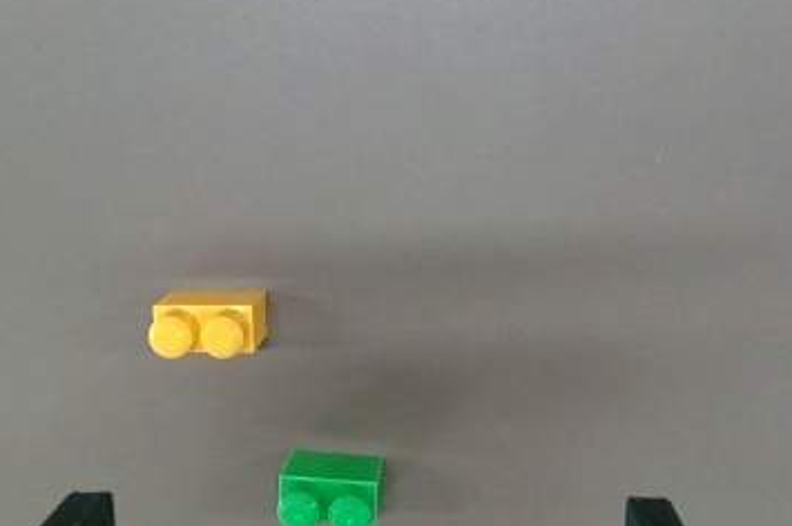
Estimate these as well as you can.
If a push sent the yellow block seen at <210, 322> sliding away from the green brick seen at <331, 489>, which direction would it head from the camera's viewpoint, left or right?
left

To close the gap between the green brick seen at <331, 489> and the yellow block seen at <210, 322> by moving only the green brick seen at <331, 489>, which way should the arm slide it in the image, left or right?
left

